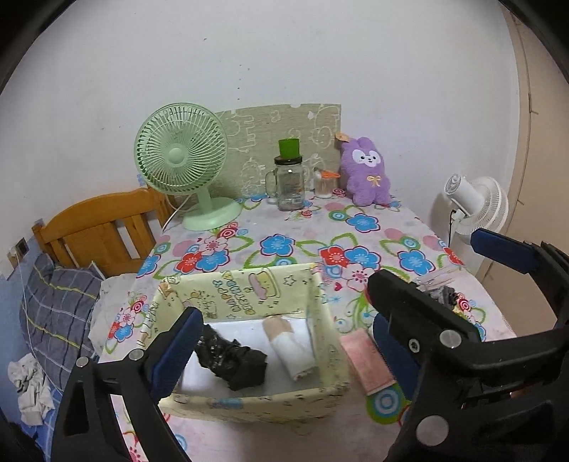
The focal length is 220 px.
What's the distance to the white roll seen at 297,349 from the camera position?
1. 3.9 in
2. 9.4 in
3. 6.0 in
2
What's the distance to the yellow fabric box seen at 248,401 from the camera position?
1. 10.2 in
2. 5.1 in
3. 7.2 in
2
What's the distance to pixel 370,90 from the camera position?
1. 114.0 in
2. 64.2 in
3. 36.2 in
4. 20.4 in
4
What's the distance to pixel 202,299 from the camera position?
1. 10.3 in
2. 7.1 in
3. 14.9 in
1
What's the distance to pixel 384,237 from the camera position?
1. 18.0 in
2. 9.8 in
1
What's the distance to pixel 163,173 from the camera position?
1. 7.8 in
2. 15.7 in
2
